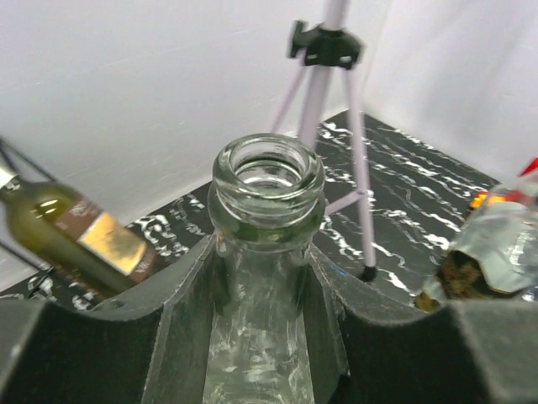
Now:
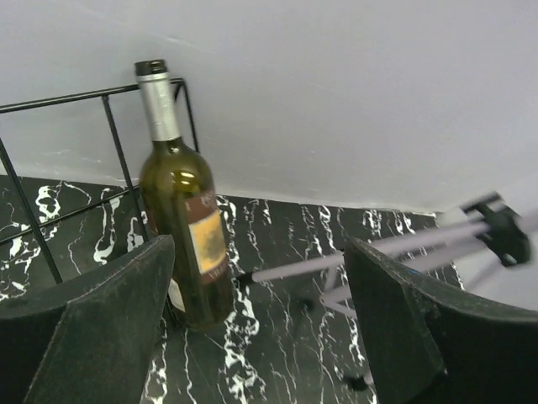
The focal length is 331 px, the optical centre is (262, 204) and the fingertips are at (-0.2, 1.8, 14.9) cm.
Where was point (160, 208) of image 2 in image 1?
[42, 242]
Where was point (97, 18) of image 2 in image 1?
out of view
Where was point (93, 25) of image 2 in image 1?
out of view
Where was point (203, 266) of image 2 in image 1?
[124, 267]
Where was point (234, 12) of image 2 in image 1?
out of view
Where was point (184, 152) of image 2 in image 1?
[29, 187]
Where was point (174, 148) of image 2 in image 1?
[13, 187]
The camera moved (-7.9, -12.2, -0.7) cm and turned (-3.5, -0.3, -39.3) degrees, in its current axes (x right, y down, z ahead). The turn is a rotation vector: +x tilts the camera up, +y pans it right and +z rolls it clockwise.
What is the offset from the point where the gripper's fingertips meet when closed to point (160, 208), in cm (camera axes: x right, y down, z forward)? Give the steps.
In image 1: (42, 242)
Lens distortion: small
Without the rotation = (42, 242) rotated by (3.5, 0.3, 39.3) degrees = (75, 75)
Parallax in y = 75 - 208 = -133 px
Pixels from centre = 75 - 204 = -129 px
Depth = (focal length * move down - pixels from centre * move ahead) / parallax = (331 * (-12.2) - (-129) * (-0.7)) / (-133) = (-4038.2 - 90.3) / (-133) = -4128.5 / (-133) = 31.0 cm
Right of the camera = (x - centre x) * depth / focal length = (160 - 262) * 31.0 / 331 = -9.6 cm
Down from the camera = (y - centre y) * depth / focal length = (208 - 204) * 31.0 / 331 = 0.4 cm
Offset = (right, down, depth) - fingertips = (-9.6, 0.4, 31.0) - (-0.2, 1.8, 14.9) = (-9.4, -1.4, 16.1) cm
Between the fingers? no
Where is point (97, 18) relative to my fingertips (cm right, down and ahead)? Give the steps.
In image 1: out of view, so can't triangulate
Depth by eye: about 26.5 cm
Right of the camera: about -13.4 cm
Down from the camera: about -15.1 cm
Offset = (right, down, depth) - fingertips = (-13.4, -15.1, 26.5) - (-0.2, 1.8, 14.9) = (-13.2, -16.9, 11.6) cm
Between the fingers? no
